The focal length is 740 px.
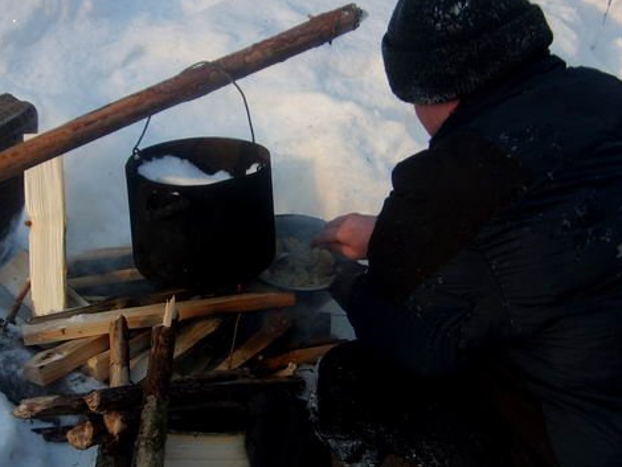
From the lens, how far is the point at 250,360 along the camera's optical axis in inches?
126

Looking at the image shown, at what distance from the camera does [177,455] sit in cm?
275

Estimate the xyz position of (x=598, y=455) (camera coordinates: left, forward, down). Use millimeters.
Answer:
(-841, 2151, 651)

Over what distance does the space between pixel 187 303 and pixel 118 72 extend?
2904mm

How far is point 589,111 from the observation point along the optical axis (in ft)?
6.80

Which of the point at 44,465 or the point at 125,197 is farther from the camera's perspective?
the point at 125,197

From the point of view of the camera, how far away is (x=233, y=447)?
278 cm

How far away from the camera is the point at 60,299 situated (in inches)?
134

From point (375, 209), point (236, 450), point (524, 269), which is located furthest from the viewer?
point (375, 209)

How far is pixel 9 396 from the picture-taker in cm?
295

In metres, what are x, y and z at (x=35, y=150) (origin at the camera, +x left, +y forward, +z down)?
(1.06, 2.83, -0.32)

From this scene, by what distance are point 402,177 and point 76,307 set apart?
6.14 ft

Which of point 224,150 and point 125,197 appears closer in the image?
point 224,150

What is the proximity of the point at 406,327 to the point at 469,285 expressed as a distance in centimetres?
27

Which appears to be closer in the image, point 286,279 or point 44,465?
point 44,465

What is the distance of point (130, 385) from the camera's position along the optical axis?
2.72m

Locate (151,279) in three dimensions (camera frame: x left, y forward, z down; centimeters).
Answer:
(71, 327, 21)

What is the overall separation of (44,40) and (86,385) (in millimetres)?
3587

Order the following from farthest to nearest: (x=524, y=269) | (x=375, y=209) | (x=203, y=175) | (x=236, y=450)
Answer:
1. (x=375, y=209)
2. (x=203, y=175)
3. (x=236, y=450)
4. (x=524, y=269)

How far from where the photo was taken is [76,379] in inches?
121

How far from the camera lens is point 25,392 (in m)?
2.95

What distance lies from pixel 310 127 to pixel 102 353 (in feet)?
8.08

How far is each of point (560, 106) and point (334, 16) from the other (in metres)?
1.10
